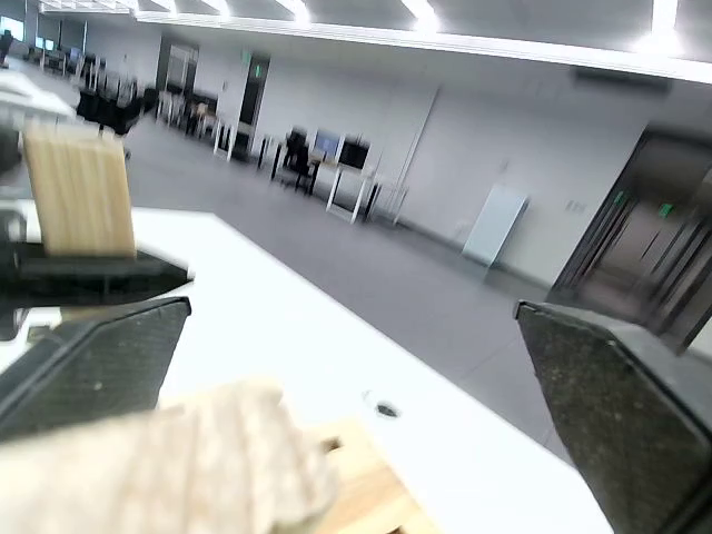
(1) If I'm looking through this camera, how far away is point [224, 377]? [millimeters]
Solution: 410mm, roughly.
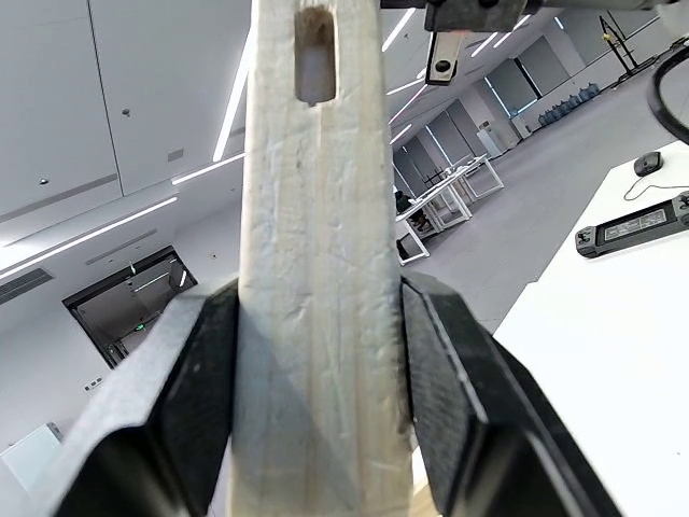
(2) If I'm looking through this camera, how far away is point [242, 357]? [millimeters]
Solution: 73mm, roughly.
